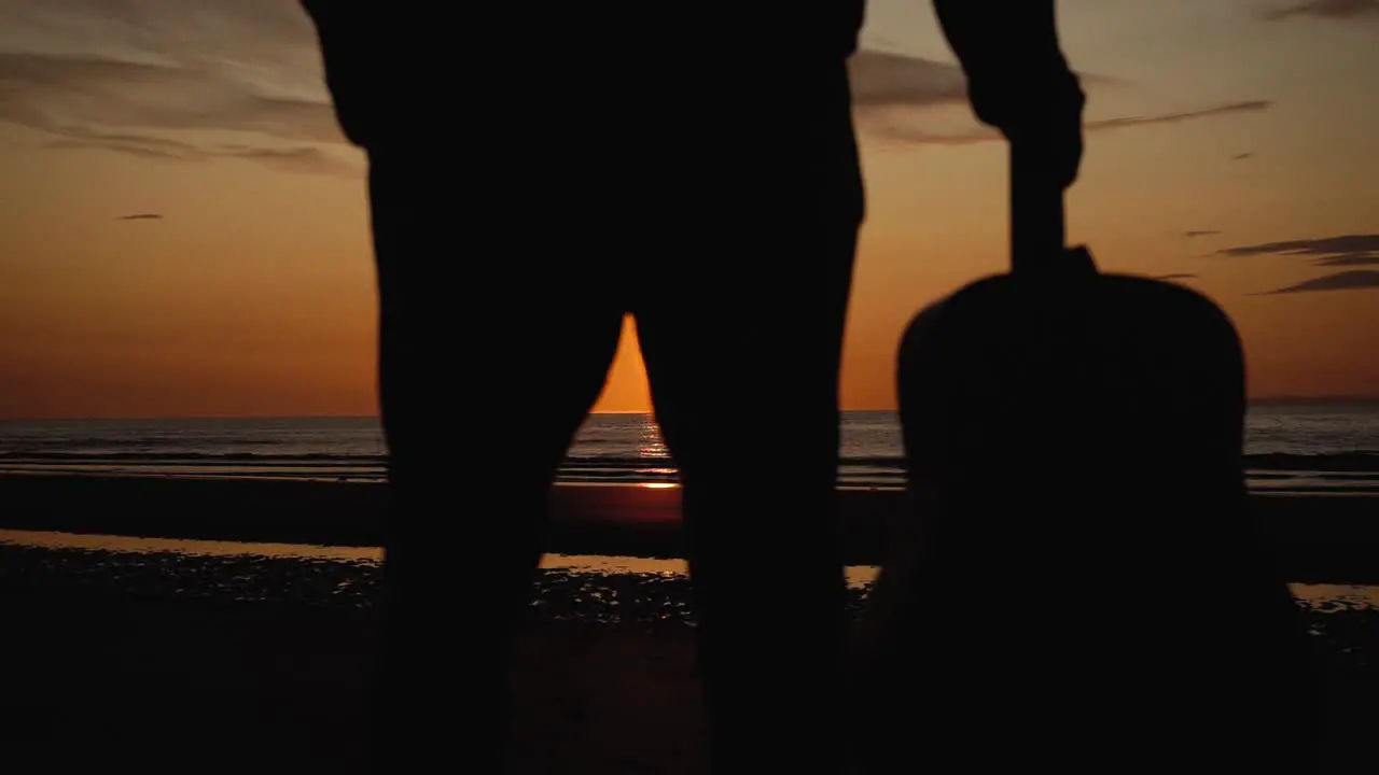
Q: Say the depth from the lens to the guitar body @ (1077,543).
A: Approx. 145.2 centimeters.
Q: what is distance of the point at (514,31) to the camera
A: Approx. 137.0 centimeters.
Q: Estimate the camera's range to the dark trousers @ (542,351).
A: Approx. 137.6 centimeters.
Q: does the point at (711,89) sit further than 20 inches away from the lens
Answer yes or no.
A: Yes.
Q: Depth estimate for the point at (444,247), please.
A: Approx. 137.1 centimeters.
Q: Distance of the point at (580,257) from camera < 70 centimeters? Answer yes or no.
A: No.
